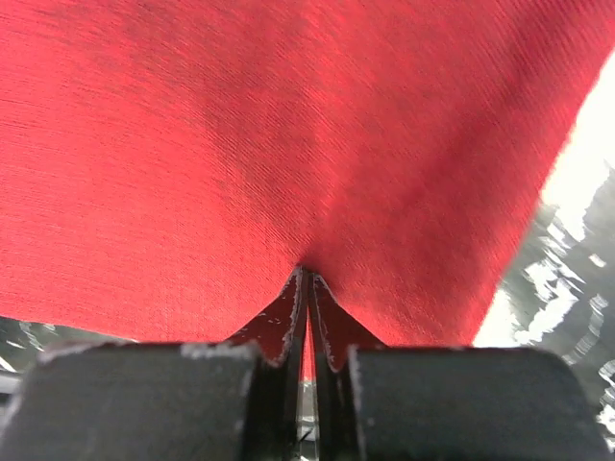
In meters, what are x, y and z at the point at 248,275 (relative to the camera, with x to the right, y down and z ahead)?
(-0.025, 0.016, 0.152)

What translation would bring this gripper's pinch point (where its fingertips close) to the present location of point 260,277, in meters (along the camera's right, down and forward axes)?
(-0.019, -0.002, 0.002)

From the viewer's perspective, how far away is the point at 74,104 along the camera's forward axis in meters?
0.12

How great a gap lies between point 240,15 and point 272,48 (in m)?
0.01

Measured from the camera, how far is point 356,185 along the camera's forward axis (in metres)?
0.12

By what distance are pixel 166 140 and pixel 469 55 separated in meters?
0.10

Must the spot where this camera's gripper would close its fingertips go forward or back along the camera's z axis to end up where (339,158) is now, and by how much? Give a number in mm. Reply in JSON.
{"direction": "back", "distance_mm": 30}

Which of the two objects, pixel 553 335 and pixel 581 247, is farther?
pixel 553 335

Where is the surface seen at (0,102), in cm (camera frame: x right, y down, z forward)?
(-10.3, -4.4, 12.3)

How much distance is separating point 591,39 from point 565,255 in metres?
0.07

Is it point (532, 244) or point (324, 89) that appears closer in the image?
point (324, 89)

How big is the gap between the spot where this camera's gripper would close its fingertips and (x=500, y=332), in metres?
0.08

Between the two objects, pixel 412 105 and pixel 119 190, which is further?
pixel 119 190

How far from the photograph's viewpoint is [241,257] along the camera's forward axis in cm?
14.7

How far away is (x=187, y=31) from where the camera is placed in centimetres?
10.4

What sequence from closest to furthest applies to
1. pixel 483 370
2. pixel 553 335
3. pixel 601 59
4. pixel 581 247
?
1. pixel 483 370
2. pixel 601 59
3. pixel 581 247
4. pixel 553 335

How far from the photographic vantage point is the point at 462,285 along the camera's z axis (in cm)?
14.1

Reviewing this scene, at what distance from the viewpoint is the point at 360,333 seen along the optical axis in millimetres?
87

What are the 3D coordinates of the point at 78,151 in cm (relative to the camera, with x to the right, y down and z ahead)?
(-8.1, -2.9, 13.0)

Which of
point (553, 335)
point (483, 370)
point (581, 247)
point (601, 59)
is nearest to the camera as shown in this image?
point (483, 370)

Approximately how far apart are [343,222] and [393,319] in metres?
0.05

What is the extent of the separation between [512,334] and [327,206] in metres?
0.10

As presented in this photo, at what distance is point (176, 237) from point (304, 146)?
6.4 cm

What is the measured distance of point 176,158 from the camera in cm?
12.7

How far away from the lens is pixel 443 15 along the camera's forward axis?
9.6 centimetres

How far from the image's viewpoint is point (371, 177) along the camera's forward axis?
0.12 m

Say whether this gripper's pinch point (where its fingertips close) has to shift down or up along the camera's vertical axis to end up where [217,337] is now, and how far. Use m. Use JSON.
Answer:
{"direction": "down", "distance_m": 0.029}
